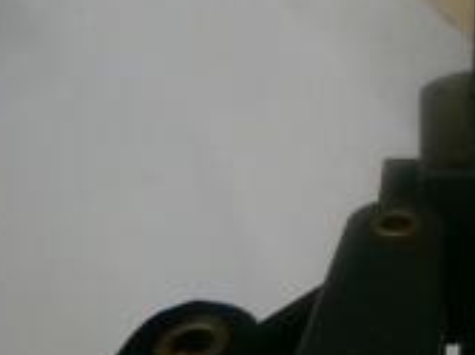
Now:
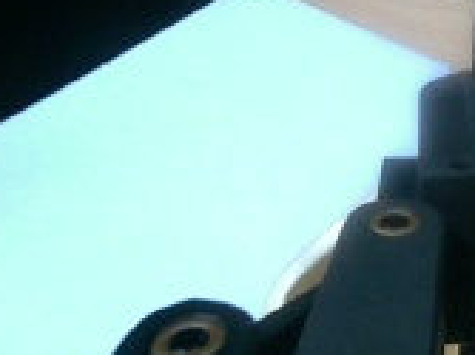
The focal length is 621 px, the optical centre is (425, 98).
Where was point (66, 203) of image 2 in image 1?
out of view
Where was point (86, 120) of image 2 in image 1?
out of view
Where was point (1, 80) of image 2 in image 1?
out of view
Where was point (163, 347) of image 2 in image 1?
on the gripper
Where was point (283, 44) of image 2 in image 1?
out of view
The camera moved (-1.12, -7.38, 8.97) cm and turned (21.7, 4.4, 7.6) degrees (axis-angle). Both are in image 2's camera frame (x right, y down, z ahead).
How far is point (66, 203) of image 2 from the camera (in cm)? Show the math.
Same point in image 1: out of view, so can't triangulate
Depth: about 32.3 cm
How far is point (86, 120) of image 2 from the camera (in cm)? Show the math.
Same point in image 1: out of view, so can't triangulate
Depth: about 37.3 cm
